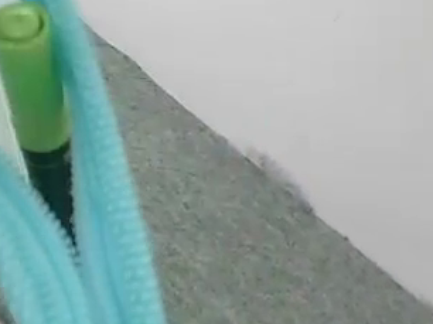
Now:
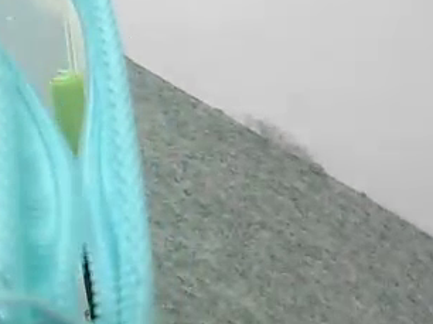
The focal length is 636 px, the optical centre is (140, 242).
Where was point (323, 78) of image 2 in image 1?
[321, 130]
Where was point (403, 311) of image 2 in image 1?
out of view
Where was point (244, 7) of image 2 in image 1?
[259, 52]
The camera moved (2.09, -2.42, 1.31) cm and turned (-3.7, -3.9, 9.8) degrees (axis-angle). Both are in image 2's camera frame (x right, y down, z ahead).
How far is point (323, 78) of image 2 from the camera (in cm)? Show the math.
Match in image 1: (321, 130)
Lens distortion: small
With the camera's turn undone = (321, 130) rotated by (3.7, 3.9, -9.8) degrees = (345, 50)
Disparity in y = 50 - 78 = -28 px
Pixels from centre = 50 - 242 = -192 px
Depth = (focal length · move down - pixels from centre · move ahead) / disparity = (636 · (-2.42) - (-192) · 1.31) / (-28) = (-1539.12 - (-251.52)) / (-28) = -1287.6 / (-28) = 46.0 cm
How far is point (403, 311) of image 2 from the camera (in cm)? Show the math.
Match in image 1: out of view, so can't triangulate
Depth ≈ 33.8 cm
